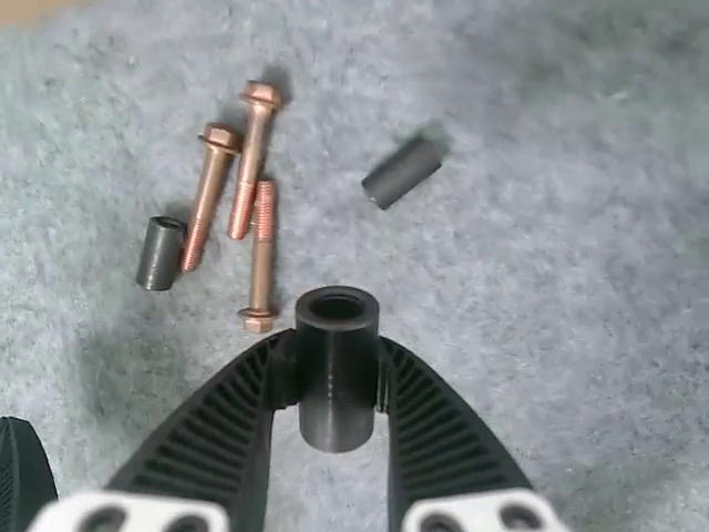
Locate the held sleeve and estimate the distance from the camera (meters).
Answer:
(335, 382), 0.113 meters

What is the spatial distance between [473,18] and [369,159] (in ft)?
0.244

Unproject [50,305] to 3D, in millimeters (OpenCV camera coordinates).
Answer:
(-172, 21, 274)

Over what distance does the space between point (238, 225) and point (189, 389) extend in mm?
99

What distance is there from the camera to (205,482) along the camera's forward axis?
0.080 metres

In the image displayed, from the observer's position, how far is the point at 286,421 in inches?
10.71

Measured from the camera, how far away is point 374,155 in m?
0.235

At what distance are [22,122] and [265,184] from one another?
132 mm

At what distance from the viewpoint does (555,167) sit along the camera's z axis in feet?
0.742

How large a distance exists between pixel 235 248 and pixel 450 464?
0.191 meters

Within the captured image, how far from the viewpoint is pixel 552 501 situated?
26.2 cm

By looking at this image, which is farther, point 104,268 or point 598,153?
point 104,268

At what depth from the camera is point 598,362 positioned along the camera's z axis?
24.4 cm

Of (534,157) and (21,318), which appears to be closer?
(534,157)

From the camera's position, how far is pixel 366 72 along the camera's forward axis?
22.7 cm

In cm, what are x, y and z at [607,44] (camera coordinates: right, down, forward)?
(10.3, -9.4, 21.2)

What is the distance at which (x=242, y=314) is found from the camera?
0.247 meters

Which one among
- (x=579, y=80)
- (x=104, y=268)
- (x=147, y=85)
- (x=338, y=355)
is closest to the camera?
(x=338, y=355)
